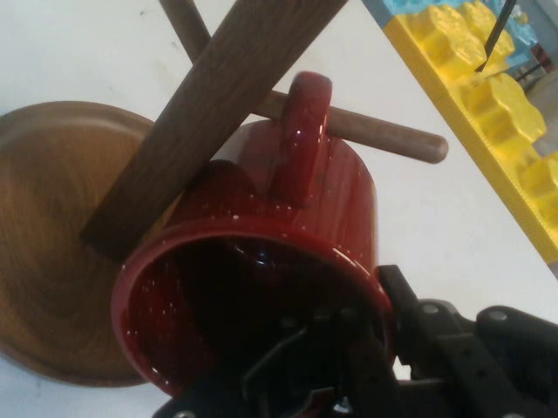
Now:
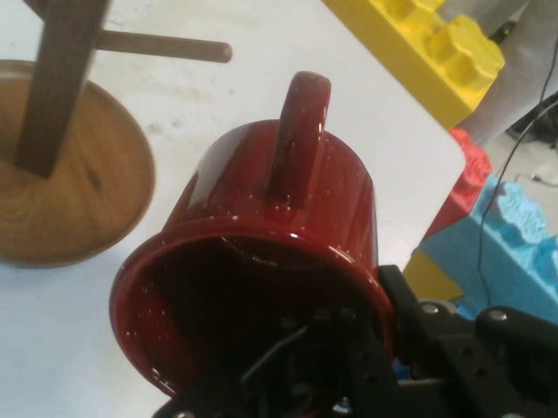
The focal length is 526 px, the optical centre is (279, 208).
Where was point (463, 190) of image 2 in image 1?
hidden
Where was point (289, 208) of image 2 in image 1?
moved
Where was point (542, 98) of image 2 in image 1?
out of view
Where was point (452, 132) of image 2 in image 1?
hidden
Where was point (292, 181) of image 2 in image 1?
moved
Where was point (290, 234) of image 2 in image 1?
moved
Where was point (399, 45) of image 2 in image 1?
[490, 170]
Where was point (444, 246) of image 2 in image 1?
hidden
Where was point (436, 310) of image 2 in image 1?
on the gripper
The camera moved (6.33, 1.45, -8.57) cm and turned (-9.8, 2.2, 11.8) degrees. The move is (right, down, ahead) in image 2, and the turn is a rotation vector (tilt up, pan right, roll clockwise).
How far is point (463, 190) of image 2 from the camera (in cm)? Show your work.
Match in image 1: hidden, so can't triangulate
Depth ≈ 110.2 cm
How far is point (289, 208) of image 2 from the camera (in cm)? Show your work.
Match in image 1: it moved, so can't triangulate
Depth ≈ 14.5 cm
